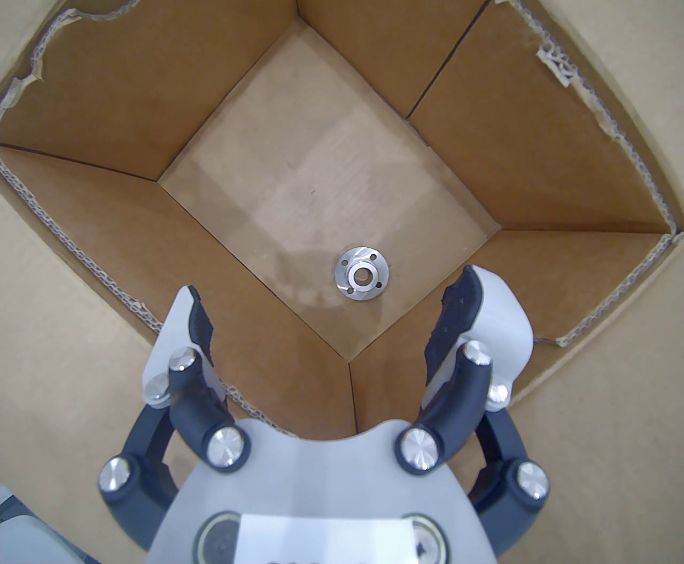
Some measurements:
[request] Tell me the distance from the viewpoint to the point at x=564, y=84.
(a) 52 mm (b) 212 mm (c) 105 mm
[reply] c
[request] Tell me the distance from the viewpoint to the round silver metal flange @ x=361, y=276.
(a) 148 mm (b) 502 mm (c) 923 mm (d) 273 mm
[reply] d
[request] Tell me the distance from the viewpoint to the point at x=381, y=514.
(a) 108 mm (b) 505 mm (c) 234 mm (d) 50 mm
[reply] d
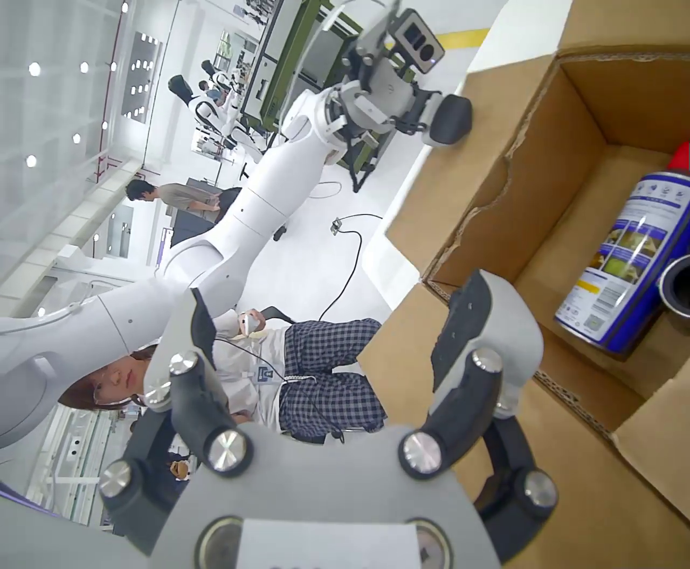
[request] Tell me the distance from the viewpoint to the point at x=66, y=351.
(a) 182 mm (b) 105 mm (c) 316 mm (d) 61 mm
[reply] c
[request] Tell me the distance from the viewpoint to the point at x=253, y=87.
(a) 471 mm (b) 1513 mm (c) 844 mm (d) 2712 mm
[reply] b
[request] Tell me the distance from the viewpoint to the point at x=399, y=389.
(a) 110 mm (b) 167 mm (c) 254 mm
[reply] c
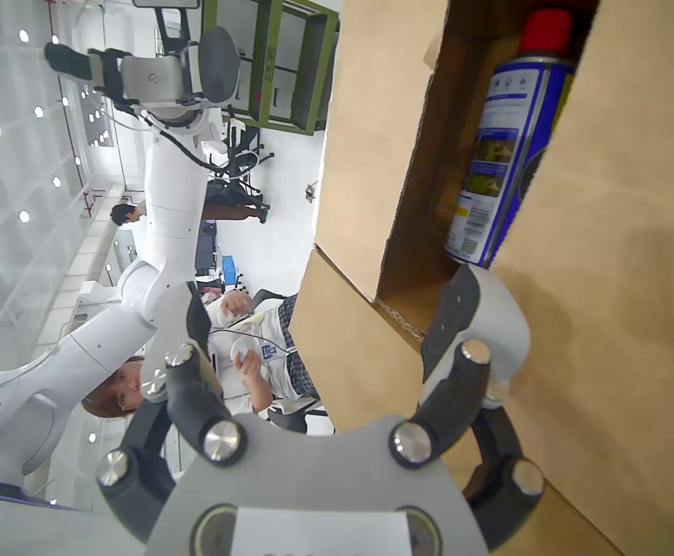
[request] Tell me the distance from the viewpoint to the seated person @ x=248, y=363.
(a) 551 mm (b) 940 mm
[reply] b
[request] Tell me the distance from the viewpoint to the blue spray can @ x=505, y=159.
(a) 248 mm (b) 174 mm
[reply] b
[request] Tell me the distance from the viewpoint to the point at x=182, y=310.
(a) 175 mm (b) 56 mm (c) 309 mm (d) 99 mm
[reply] d
